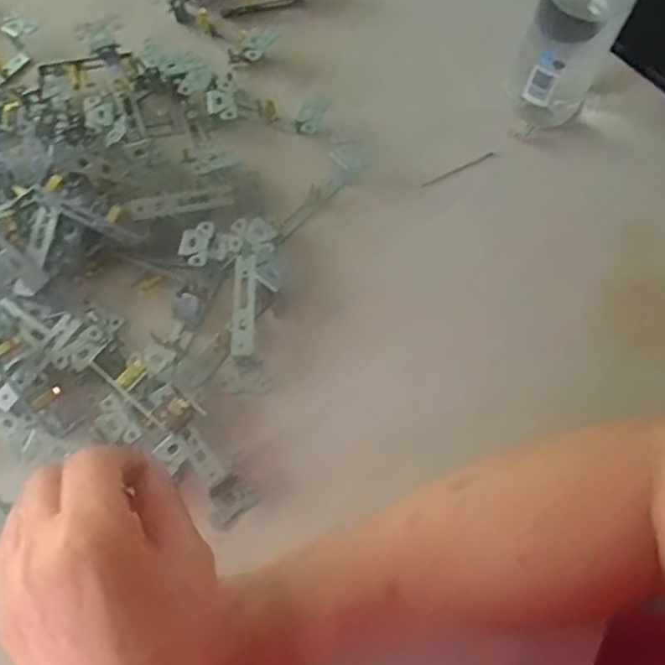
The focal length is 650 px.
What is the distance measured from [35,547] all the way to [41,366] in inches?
6.72

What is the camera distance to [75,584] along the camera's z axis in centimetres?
25.2

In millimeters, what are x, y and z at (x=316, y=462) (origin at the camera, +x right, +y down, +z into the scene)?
(-10, 86, 436)

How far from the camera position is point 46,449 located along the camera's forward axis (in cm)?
38.1

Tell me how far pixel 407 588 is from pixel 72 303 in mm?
277

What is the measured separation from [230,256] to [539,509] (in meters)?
0.24

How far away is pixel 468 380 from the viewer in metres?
0.49

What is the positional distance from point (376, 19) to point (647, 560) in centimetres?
41.4

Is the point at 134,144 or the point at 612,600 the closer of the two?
the point at 612,600

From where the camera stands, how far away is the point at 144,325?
43.7 cm

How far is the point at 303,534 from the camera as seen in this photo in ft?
1.34

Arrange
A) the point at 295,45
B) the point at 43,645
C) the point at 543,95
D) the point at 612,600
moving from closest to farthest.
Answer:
the point at 43,645 → the point at 612,600 → the point at 543,95 → the point at 295,45

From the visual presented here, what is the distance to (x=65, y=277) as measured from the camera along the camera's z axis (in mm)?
434

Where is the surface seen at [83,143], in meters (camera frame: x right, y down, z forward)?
(-0.174, -0.132, 0.458)

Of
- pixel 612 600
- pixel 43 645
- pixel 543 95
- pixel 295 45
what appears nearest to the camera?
pixel 43 645

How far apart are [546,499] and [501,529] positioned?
0.03m

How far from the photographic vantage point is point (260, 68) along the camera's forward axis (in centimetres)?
49.7

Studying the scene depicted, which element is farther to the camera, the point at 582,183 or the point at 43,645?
the point at 582,183

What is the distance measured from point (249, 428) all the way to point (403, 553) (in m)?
0.13

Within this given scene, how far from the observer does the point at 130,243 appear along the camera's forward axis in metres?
0.42

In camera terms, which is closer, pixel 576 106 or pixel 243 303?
pixel 243 303

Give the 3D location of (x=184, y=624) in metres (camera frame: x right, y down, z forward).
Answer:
(-0.059, 0.116, 0.261)

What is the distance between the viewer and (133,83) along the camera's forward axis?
1.605 ft
